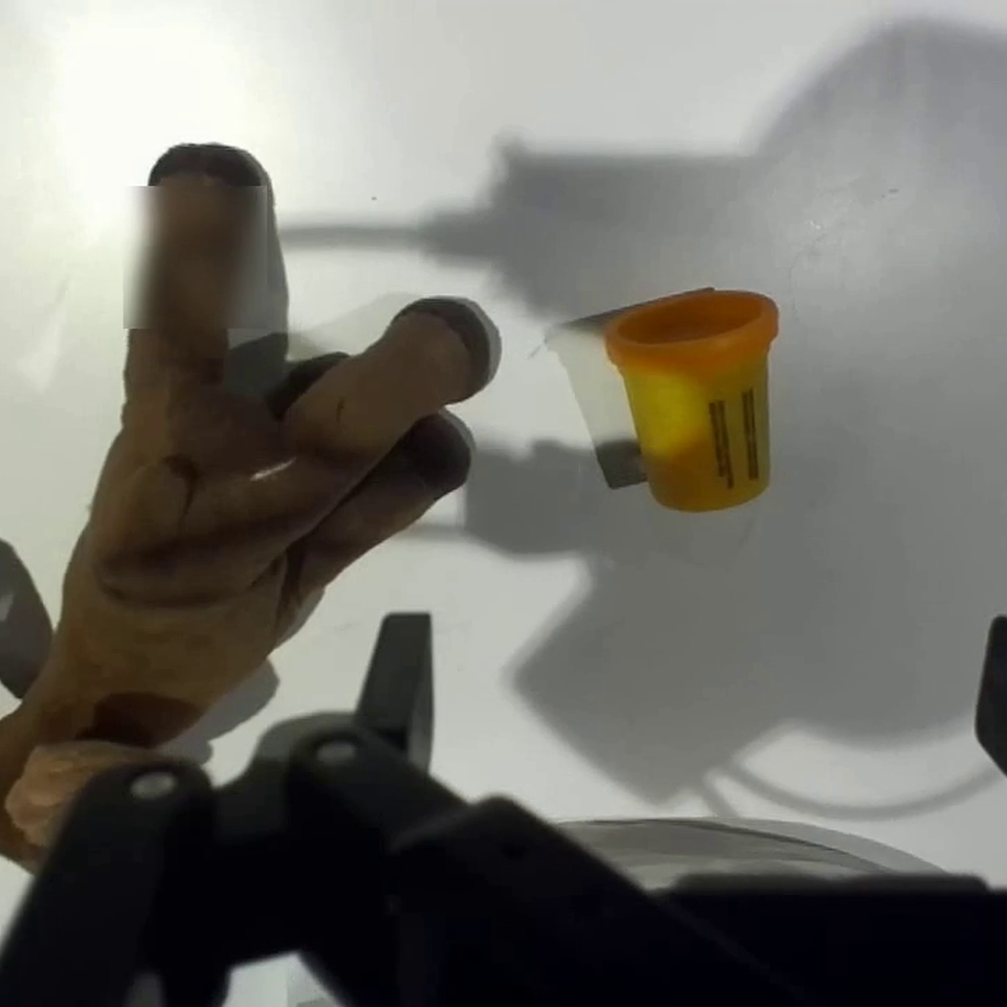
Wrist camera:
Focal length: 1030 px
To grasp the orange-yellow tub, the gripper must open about 40 millimetres.
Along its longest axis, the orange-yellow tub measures 69 millimetres.
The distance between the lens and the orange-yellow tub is 296 millimetres.
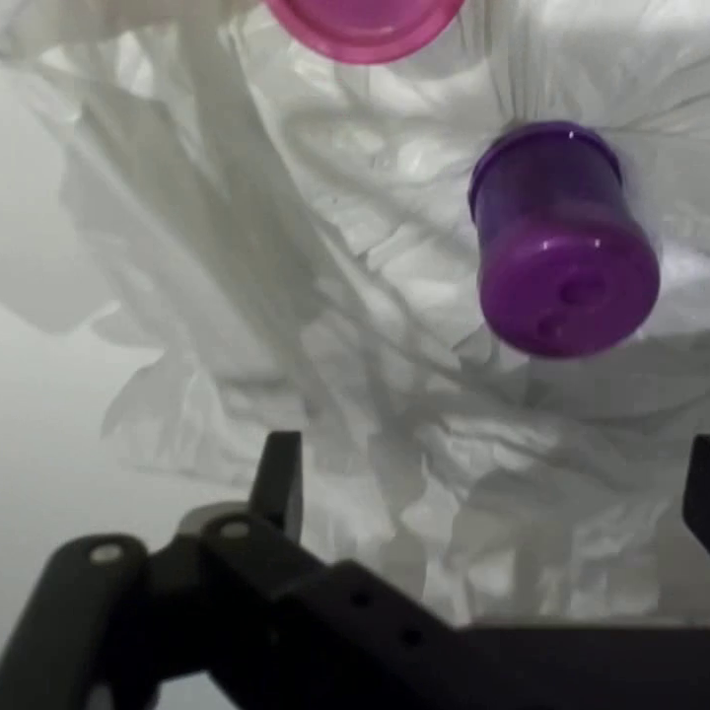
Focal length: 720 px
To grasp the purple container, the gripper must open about 41 millimetres.
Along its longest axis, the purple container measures 69 millimetres.
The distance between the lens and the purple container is 178 millimetres.
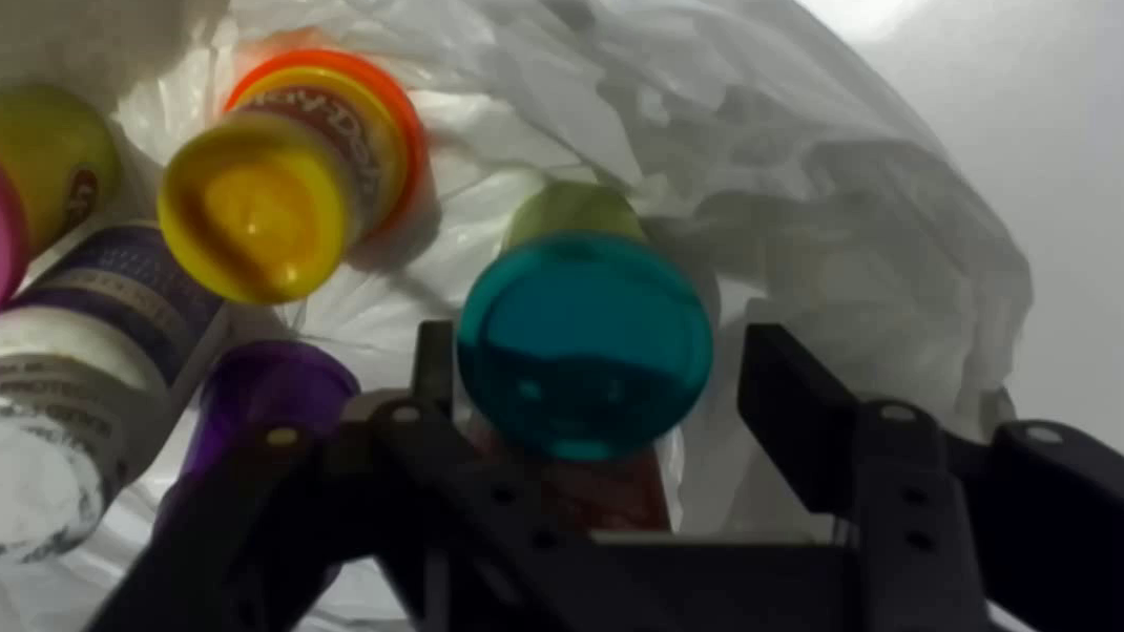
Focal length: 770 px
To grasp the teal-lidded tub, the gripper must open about 49 millimetres.
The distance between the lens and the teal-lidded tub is 150 millimetres.
